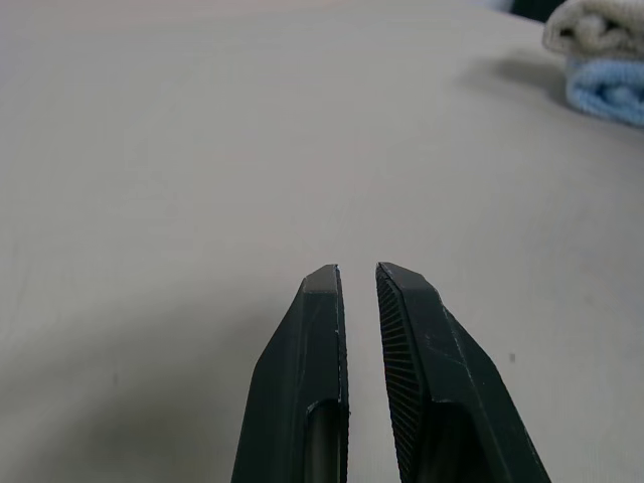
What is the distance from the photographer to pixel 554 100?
362mm

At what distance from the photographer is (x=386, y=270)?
0.091 metres

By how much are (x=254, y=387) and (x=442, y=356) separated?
0.031 metres

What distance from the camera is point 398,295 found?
3.08 inches

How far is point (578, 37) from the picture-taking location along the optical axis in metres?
0.325

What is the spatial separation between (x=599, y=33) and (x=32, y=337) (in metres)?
0.418

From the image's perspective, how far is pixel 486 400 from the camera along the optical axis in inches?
2.37

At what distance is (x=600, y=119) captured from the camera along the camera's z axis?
1.114ft

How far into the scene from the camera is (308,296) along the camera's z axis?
0.079 metres

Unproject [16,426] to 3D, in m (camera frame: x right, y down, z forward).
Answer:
(-0.084, 0.051, 0.108)

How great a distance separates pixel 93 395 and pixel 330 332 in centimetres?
8.8

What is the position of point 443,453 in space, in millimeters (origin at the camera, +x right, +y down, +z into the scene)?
(19, 33, 62)

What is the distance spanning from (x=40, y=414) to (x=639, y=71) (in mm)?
430

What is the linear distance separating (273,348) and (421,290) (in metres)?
0.031

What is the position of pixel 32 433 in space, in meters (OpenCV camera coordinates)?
(-0.079, 0.052, 0.107)

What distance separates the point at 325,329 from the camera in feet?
0.230

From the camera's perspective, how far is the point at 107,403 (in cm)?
11.4
